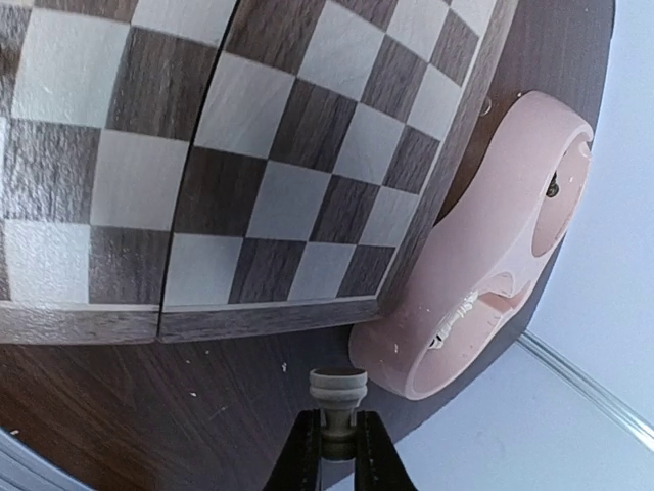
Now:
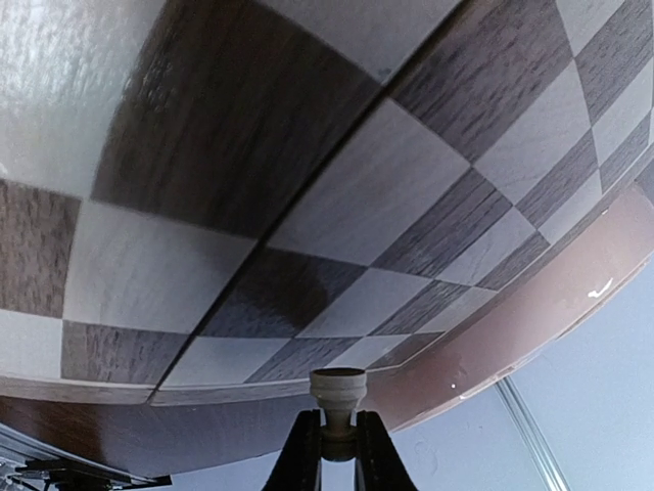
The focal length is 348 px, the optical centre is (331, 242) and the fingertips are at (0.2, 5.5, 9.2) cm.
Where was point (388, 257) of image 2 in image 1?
[278, 151]
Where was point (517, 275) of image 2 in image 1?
[428, 176]
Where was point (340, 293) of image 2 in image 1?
[258, 186]
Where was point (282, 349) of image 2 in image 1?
[241, 252]
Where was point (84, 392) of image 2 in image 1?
[107, 323]
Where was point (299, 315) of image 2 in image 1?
[237, 210]
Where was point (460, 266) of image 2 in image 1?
[349, 160]
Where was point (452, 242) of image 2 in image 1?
[324, 136]
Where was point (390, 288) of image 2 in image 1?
[299, 183]
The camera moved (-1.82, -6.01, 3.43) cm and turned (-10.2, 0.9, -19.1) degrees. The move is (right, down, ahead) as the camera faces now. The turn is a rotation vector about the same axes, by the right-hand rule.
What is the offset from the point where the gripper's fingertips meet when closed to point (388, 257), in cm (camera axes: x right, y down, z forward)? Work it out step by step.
Match in image 1: (278, 151)
Lens distortion: small
With the camera's turn undone = (278, 151) rotated by (10.2, -0.9, 19.1) degrees = (314, 67)
Shift in y = 67 - 257 = -190 px
Pixels from centre = 67 - 242 = -175 px
Depth = (focal length * move down - pixels from centre * move ahead) / shift = (348 * (-6.01) - (-175) * 3.43) / (-190) = (-2091.48 - (-600.25)) / (-190) = -1491.23 / (-190) = 7.8 cm
Right of the camera = (x - centre x) * depth / focal length = (388 - 331) * 7.8 / 348 = 1.3 cm
Down from the camera = (y - centre y) * depth / focal length = (257 - 242) * 7.8 / 348 = 0.3 cm
From the fingertips = (right, down, depth) - fingertips = (1.3, 0.3, 7.8) - (0.2, 5.5, 9.2) = (1.1, -5.2, -1.4) cm
If I closed now, would that point be between the fingertips? no
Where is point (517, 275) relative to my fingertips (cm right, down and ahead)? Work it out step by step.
Match in image 1: (428, 176)
Lens distortion: large, but it mostly cancels out here
With the camera's turn undone = (428, 176) rotated by (10.2, -0.9, 19.1) degrees = (453, 147)
Shift in y = 147 - 275 = -128 px
Pixels from centre = 147 - 242 = -95 px
Depth = (focal length * move down - pixels from centre * move ahead) / shift = (348 * (-6.01) - (-95) * 3.43) / (-128) = (-2091.48 - (-325.85)) / (-128) = -1765.63 / (-128) = 13.8 cm
Right of the camera: about 8.2 cm
Down from the camera: about 1.5 cm
From the fingertips = (right, down, depth) - fingertips = (8.2, 1.5, 13.8) - (0.2, 5.5, 9.2) = (8.0, -4.0, 4.6) cm
If I closed now, would that point be between the fingertips? no
